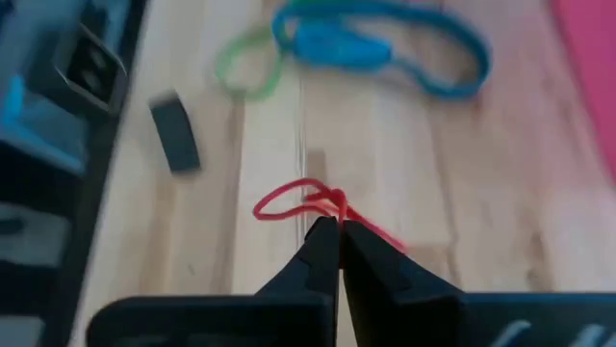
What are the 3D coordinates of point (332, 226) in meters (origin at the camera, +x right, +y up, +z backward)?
(0.006, -0.016, -0.095)

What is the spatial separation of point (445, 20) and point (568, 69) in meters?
0.086

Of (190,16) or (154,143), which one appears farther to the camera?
(190,16)

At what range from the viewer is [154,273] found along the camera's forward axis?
187 mm

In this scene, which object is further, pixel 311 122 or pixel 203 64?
pixel 203 64

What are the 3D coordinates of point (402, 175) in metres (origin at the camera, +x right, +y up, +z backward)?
(0.055, -0.001, -0.192)

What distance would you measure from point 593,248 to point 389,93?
5.67 inches

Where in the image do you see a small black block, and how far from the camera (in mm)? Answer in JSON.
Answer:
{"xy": [177, 135], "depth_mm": 202}

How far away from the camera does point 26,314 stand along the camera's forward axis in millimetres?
186

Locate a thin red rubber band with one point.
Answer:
(299,204)

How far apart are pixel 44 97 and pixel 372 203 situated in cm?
21.5

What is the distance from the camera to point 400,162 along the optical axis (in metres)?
0.195

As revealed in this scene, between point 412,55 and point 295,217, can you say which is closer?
point 295,217

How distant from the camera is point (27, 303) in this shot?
0.188 metres

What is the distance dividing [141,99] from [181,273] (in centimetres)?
13.5

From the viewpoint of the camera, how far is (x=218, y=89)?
23.0cm

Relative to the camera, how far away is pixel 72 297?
18.7 centimetres

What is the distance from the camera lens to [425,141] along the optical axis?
0.198 m

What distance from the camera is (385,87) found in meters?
0.215
